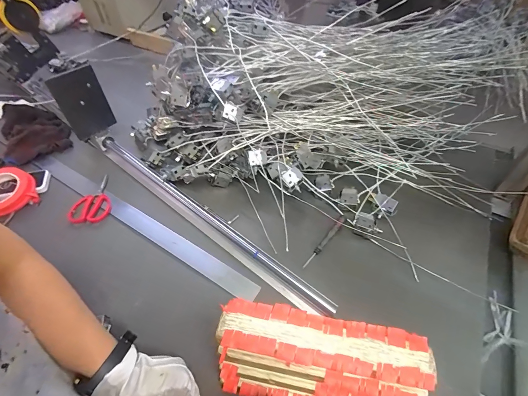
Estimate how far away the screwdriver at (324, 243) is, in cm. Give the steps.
Edge pixels: (344, 216), (303, 269)
True span parallel to the image plane: about 13.0 cm
Span in pixels = sqrt((344 - 303)^2 + (269 - 216)^2) = 67 px
Focal length: about 280 px
Distance from the camera = focal length * true span / span in pixels = 280 * 13.0 / 67 = 54.3 cm
